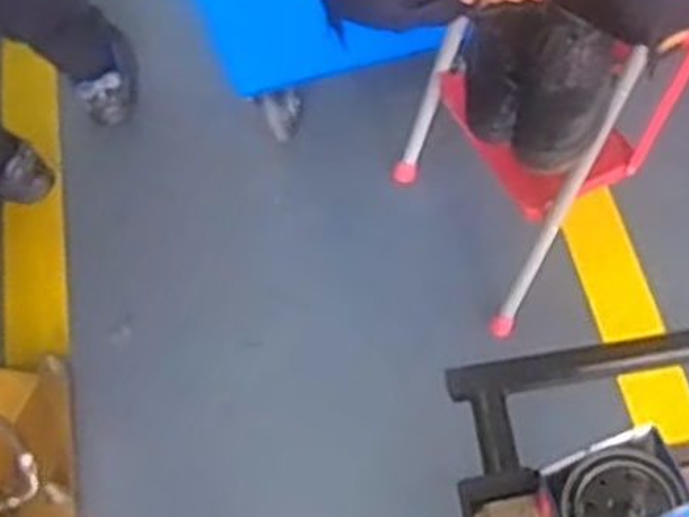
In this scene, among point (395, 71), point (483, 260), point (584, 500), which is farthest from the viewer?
point (395, 71)

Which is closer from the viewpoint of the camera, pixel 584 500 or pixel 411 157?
pixel 584 500

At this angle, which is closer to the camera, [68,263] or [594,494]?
[594,494]

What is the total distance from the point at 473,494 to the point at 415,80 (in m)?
1.242

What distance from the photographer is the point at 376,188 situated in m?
1.861

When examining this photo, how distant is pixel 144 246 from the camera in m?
1.876

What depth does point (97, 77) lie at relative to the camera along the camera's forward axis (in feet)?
6.539

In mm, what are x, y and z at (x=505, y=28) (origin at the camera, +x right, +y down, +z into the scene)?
(206, -295, 1328)

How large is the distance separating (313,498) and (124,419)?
35.4 cm

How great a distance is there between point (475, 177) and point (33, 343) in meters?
0.794

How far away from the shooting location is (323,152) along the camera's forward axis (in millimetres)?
1885

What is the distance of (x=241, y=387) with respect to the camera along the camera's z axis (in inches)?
67.44

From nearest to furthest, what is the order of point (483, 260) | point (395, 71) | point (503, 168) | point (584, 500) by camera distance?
point (584, 500)
point (503, 168)
point (483, 260)
point (395, 71)

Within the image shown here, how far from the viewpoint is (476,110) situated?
55.36 inches

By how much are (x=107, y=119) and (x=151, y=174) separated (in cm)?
17.4

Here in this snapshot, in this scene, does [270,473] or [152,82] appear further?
[152,82]

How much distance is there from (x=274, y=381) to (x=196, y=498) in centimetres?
21.3

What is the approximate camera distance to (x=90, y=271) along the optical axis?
1.890m

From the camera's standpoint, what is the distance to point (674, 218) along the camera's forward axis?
1.892m

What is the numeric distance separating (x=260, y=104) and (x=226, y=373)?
0.481m

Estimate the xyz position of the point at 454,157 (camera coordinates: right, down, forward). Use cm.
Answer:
(19.2, -17.5, 180.2)

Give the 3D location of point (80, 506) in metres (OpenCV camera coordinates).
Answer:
(-0.402, 0.383, 1.687)

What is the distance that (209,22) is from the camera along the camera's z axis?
1.824 m
